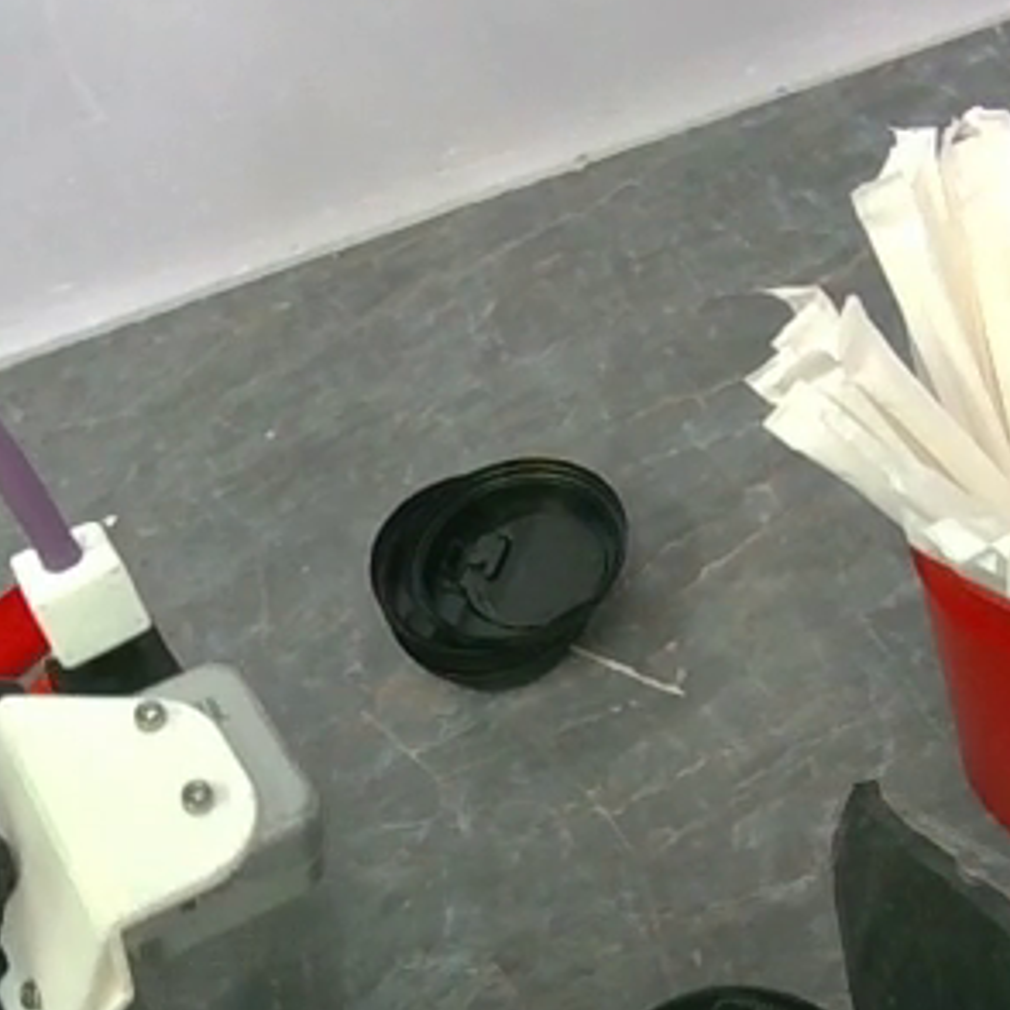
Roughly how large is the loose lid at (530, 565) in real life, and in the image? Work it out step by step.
True span ~ 10.6 cm
Opposite edges: (382, 615), (627, 534)
Span in the image = sqrt((627 - 382)**2 + (615 - 534)**2) = 258 px
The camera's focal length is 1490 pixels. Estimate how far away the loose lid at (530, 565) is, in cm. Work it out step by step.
Distance = focal length * true span / span in the image = 1490 * 10.6 / 258 = 61.2 cm
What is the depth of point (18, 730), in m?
0.259
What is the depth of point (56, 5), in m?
0.736
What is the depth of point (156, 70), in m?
0.766
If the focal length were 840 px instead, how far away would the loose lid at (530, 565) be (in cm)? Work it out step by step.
Distance = focal length * true span / span in the image = 840 * 10.6 / 258 = 34.5 cm
